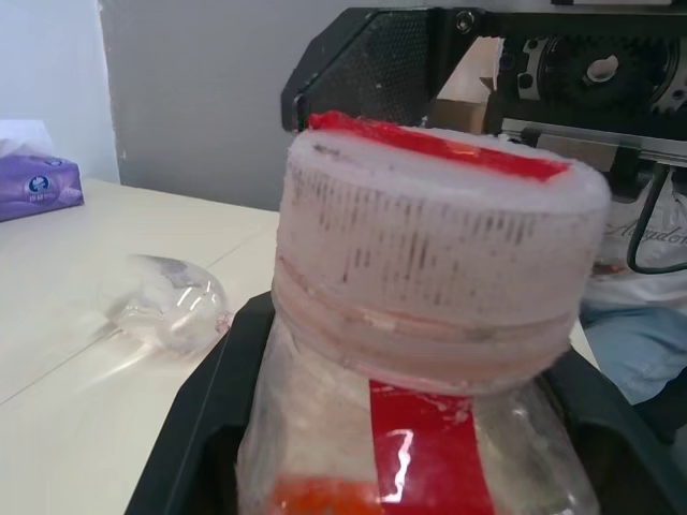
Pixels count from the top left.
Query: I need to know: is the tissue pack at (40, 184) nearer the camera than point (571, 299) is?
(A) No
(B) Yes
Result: (A)
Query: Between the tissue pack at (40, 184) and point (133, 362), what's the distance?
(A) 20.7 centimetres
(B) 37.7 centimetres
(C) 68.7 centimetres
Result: (B)
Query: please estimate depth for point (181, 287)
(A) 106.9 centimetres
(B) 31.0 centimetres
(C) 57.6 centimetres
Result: (B)
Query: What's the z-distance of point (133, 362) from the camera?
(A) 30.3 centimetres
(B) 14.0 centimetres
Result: (A)
